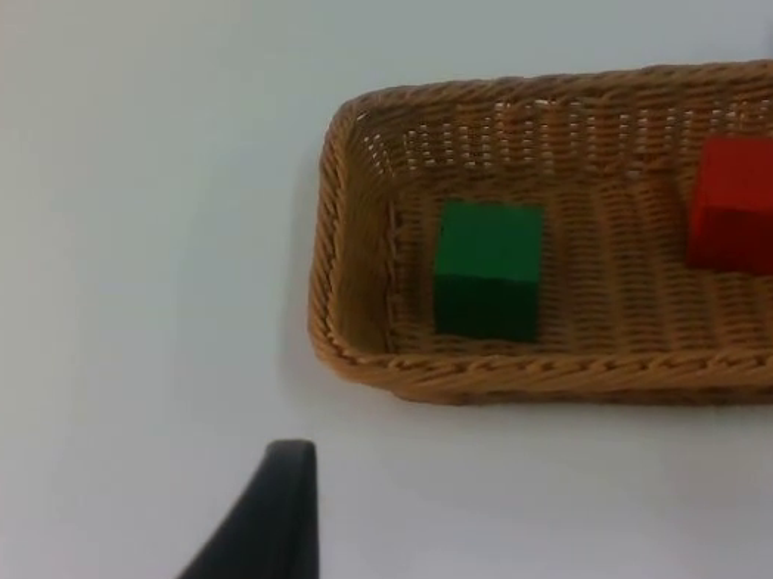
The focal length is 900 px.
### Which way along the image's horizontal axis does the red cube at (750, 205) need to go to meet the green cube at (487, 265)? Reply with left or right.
left

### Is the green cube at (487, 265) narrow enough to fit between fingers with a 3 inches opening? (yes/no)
yes

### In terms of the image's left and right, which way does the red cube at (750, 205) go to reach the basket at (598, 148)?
left

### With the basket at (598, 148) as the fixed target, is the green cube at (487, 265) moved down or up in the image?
up

